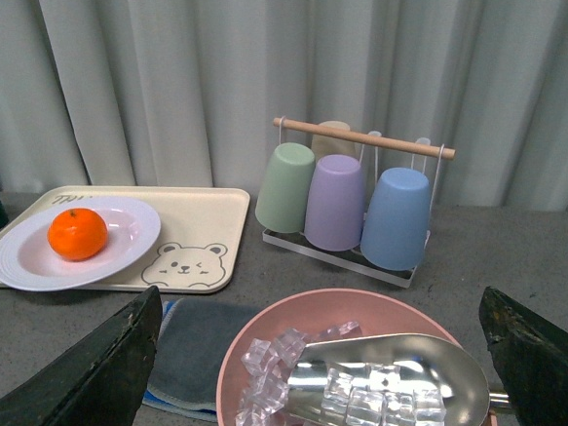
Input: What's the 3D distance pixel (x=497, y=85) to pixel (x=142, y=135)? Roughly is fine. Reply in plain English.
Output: About 0.60 m, straight-line.
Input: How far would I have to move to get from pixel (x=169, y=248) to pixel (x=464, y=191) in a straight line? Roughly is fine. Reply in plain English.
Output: 0.54 m or so.
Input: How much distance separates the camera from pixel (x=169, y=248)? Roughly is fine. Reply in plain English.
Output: Maybe 0.59 m.
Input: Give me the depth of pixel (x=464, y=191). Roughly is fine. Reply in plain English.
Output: Somewhere near 0.73 m.
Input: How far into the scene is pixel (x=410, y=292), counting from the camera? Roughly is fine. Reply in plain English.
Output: Roughly 0.51 m from the viewpoint.
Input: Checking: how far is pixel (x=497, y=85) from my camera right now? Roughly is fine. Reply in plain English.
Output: 0.62 m.
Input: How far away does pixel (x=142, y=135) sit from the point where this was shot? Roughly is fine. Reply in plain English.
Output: Maybe 0.69 m.
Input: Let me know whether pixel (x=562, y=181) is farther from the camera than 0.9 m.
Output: no
